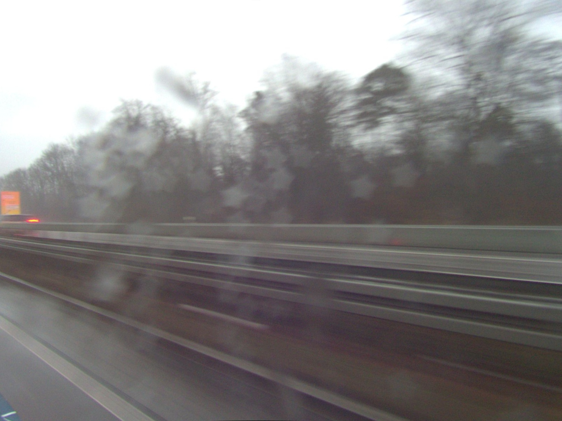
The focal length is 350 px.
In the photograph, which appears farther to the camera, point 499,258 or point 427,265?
point 427,265

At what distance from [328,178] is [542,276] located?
35258mm

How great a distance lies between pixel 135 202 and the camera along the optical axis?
59.7m

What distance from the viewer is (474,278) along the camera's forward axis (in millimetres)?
3516

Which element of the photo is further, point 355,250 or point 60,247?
point 60,247

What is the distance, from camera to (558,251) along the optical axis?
2.76 meters

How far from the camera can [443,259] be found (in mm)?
3322

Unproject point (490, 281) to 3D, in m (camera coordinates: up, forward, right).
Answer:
(-0.64, 3.42, 1.96)

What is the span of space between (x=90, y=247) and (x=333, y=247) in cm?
638

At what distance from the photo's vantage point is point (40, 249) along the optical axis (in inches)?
346

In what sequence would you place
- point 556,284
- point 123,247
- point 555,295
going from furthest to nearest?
point 123,247
point 556,284
point 555,295

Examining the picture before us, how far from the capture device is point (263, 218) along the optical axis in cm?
440

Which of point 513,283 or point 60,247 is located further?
point 60,247

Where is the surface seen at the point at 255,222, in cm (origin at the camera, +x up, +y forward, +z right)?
(-16, 469, -35)

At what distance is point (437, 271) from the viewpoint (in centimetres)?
362

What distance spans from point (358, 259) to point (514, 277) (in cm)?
136

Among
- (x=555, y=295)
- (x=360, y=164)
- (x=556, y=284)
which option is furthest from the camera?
(x=360, y=164)

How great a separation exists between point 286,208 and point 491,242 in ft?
6.81

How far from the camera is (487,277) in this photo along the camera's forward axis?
345 centimetres

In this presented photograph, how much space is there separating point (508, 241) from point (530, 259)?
0.81 feet

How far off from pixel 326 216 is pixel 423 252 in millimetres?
1025

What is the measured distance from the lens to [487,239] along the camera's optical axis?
292 centimetres

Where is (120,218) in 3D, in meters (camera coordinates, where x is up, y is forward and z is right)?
(-1.47, 65.40, -30.89)
